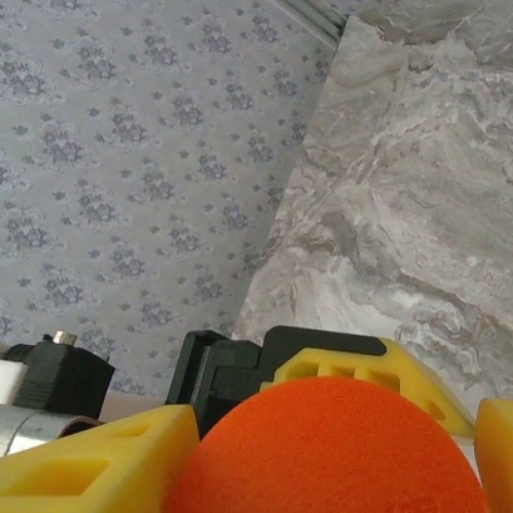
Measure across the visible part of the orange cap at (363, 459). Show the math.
Real size ≈ 4.4 cm
Opposite edges: (191, 459), (464, 459)
Apparent size = 464 − 191 = 273 px
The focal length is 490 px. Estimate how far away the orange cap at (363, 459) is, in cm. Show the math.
Distance = focal length × real size / apparent size = 490 × 4.4 / 273 = 7.9 cm
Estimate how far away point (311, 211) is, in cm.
67.5
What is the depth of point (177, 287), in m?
0.729
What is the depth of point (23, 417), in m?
0.102
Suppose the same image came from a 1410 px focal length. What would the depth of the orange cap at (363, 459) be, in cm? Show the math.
Distance = focal length × real size / apparent size = 1410 × 4.4 / 273 = 22.7 cm
